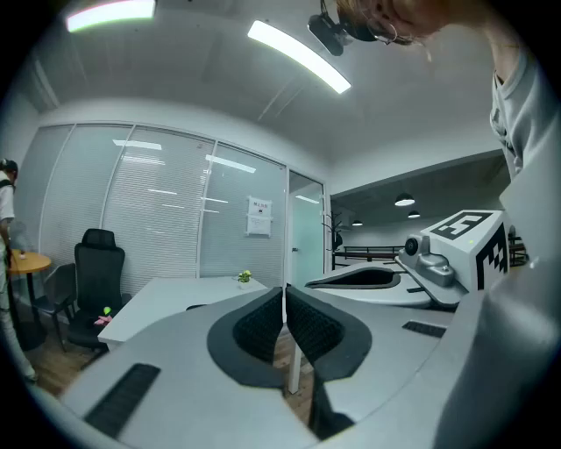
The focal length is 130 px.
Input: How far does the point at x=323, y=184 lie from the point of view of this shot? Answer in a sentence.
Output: The point at x=323, y=184 lies at roughly 2.44 metres from the camera.
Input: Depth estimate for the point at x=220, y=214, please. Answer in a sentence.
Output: The picture puts the point at x=220, y=214 at a depth of 1.37 metres.
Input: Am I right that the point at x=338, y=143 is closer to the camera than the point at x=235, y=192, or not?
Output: No
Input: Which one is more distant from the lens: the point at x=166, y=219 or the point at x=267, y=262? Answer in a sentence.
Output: Between the point at x=267, y=262 and the point at x=166, y=219, the one that lies farther from the camera is the point at x=267, y=262.
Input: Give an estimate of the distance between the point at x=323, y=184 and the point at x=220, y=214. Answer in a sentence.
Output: The point at x=220, y=214 lies at a distance from the point at x=323, y=184 of about 1.94 metres.
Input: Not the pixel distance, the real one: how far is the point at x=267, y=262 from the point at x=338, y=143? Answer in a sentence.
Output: The real-world distance between the point at x=267, y=262 and the point at x=338, y=143 is approximately 2.76 metres.
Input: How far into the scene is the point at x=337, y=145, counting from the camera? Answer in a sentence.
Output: The distance between the lens and the point at x=337, y=145 is 2.50 metres.
